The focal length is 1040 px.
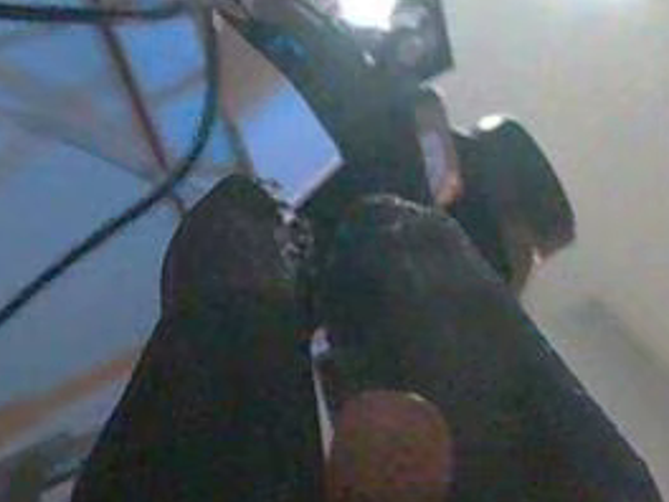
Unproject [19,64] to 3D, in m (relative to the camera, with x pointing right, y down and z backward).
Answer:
(-0.146, -0.086, -0.458)

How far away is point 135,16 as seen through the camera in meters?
0.431

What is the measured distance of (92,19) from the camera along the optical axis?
16.02 inches

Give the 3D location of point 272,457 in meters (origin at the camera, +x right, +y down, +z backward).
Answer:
(-0.004, 0.013, -0.065)

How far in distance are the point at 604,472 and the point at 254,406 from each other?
2.2 centimetres

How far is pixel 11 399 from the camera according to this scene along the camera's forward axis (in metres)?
0.591

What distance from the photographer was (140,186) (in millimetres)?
529

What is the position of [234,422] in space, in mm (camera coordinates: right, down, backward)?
(-6, 11, -66)

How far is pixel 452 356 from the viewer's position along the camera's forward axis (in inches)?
2.87

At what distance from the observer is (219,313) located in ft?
0.242

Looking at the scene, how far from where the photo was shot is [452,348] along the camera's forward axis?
7.3 centimetres

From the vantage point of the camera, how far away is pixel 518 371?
0.072 metres

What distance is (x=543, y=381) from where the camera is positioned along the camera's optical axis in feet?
0.235
